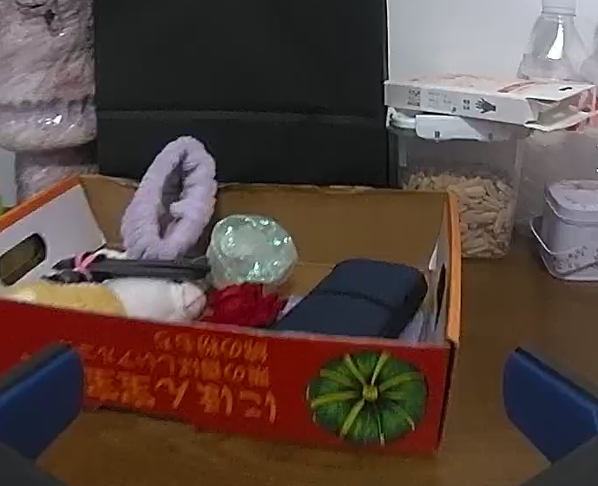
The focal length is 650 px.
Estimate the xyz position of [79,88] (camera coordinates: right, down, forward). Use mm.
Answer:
(-197, -137, 543)

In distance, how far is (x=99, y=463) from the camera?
0.31m

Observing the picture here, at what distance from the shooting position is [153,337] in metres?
0.32

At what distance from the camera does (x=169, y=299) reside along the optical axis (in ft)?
1.30

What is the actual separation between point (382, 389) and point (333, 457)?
0.05m

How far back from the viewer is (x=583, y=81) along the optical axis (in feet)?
1.75

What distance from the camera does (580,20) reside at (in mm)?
539

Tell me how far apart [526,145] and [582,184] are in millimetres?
62

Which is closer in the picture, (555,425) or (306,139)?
(555,425)

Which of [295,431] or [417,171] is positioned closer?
[295,431]

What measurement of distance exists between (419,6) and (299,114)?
17.4 cm

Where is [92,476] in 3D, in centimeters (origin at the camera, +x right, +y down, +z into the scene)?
(-10.5, 12.1, 30.4)

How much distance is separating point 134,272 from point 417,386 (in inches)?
7.87

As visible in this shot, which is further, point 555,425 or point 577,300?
point 577,300

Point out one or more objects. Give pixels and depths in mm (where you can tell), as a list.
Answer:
- navy case [355,311]: 395 mm
- red flower [242,306]: 396 mm
- white-and-yellow plush [139,297]: 384 mm
- red cardboard box [207,374]: 319 mm
- lilac fluffy hair band [172,193]
- pale green shiny ball [252,250]: 446 mm

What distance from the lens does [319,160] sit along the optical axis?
0.52m

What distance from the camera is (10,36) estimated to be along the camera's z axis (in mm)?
510

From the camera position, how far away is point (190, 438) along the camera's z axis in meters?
0.33
